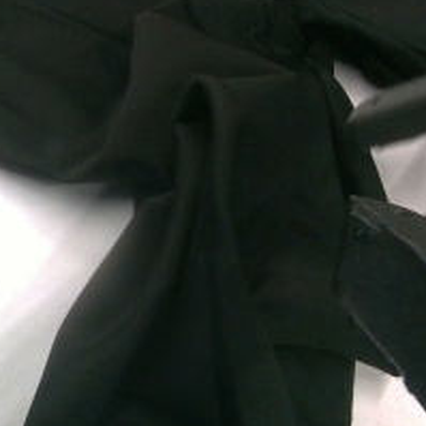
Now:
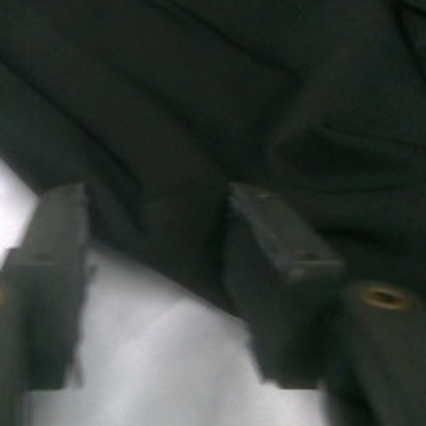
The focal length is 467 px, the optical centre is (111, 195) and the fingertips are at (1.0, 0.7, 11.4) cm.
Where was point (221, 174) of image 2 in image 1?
[94, 114]
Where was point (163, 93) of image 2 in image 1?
[52, 69]
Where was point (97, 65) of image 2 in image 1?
[3, 58]
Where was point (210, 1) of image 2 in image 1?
[85, 5]
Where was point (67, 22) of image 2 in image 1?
out of view
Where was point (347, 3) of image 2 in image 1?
out of view
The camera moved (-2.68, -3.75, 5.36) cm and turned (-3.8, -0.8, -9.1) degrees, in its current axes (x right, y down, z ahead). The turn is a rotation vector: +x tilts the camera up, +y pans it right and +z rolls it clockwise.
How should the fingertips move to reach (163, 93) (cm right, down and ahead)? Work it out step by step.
Same point in image 1: (52, 69)
Lens distortion: small
With the camera's turn undone = (52, 69) rotated by (3.8, 0.8, 9.1) degrees = (81, 28)
Shift in x = 81 - 163 = -82 px
Pixels from centre = 81 - 111 = -30 px
Depth = (focal length * move right - pixels from centre * move ahead) / shift = (467 * (-2.68) - (-30) * 5.36) / (-82) = (-1251.56 - (-160.8)) / (-82) = -1090.76 / (-82) = 13.3 cm
Right of the camera = (x - centre x) * depth / focal length = (163 - 111) * 13.3 / 467 = 1.5 cm
Down from the camera = (y - centre y) * depth / focal length = (93 - 195) * 13.3 / 467 = -2.9 cm
Offset = (right, down, depth) - fingertips = (1.5, -2.9, 13.3) - (1.0, 0.7, 11.4) = (0.5, -3.6, 1.9) cm
Between the fingers? no
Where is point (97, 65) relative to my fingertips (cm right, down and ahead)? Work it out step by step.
Same point in image 1: (3, 58)
Lens distortion: small
With the camera's turn undone = (3, 58) rotated by (3.8, 0.8, 9.1) degrees = (33, 9)
Shift in x = 33 - 97 = -64 px
Pixels from centre = 33 - 111 = -78 px
Depth = (focal length * move right - pixels from centre * move ahead) / shift = (467 * (-2.68) - (-78) * 5.36) / (-64) = (-1251.56 - (-418.08)) / (-64) = -833.48 / (-64) = 13.0 cm
Right of the camera = (x - centre x) * depth / focal length = (97 - 111) * 13.0 / 467 = -0.4 cm
Down from the camera = (y - centre y) * depth / focal length = (65 - 195) * 13.0 / 467 = -3.6 cm
Offset = (right, down, depth) - fingertips = (-0.4, -3.6, 13.0) - (1.0, 0.7, 11.4) = (-1.4, -4.3, 1.6) cm
Between the fingers? no
